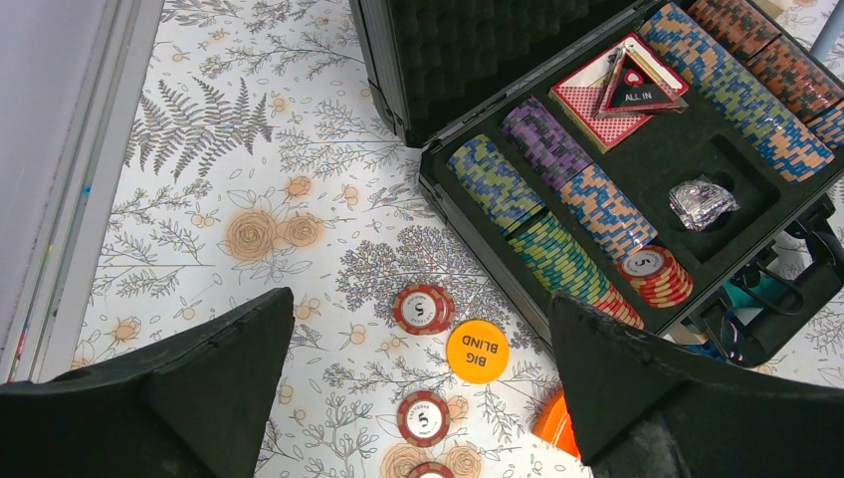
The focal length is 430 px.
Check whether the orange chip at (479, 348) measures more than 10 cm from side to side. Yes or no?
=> no
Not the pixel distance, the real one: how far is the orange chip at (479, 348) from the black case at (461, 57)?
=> 21.6 cm
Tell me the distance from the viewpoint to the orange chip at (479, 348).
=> 33.3 cm
